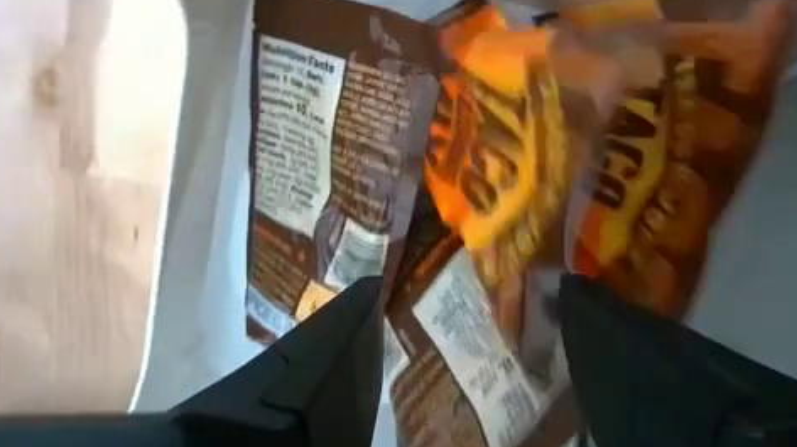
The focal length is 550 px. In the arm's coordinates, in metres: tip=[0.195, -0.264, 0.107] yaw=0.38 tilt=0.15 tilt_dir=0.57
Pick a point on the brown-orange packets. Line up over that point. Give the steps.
Brown-orange packets: at (512, 183)
Spot straight below the gripper: (432, 233)
Gap right in the picture ~ 0.017 m
Gap up in the picture ~ 0.017 m
Picture right, in the arm's axes = (cos(yaw), sin(yaw)) = (cos(0.38), sin(0.38)) = (0.929, 0.371)
Picture up, in the arm's axes = (-sin(yaw), cos(yaw)) = (-0.371, 0.929)
Move = gap right * picture right + gap up * picture up = 0.017 * (0.929, 0.371) + 0.017 * (-0.371, 0.929) = (0.009, 0.022) m
New position = tip + move = (0.195, -0.264) + (0.009, 0.022) = (0.204, -0.242) m
Distance to move = sqrt(0.009**2 + 0.022**2) = 0.024 m
Already lined up (within 0.02 m)? 0.024 >= 0.02, so no
